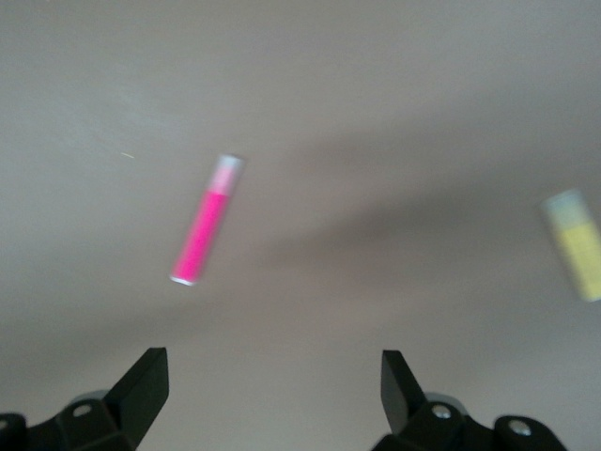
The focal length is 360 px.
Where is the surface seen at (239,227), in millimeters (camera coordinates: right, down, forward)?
(-60, 1, 345)

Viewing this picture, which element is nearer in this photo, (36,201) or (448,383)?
(36,201)

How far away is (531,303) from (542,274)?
0.034 meters

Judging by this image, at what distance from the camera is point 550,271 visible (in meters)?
0.374

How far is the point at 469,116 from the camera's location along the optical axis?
32.6 centimetres

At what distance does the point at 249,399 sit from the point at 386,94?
13.56 inches

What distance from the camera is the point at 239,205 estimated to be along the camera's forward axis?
0.339 meters

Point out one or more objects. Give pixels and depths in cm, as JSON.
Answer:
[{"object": "yellow pen", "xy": [577, 254], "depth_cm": 37.0}, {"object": "magenta pen", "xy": [208, 233], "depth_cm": 34.4}]

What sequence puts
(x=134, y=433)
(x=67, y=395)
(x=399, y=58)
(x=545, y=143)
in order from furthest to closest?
(x=67, y=395)
(x=545, y=143)
(x=399, y=58)
(x=134, y=433)

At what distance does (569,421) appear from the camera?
16.94 inches

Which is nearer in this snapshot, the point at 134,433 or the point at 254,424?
the point at 134,433

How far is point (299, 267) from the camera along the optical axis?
359 millimetres

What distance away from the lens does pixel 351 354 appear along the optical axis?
39.0 cm

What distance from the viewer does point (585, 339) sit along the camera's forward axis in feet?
1.310

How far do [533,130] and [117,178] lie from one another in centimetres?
38.3

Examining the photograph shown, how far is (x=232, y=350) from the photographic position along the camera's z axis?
0.381m

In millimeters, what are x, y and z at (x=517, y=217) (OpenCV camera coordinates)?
(212, -9, 356)

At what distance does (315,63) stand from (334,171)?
94 millimetres
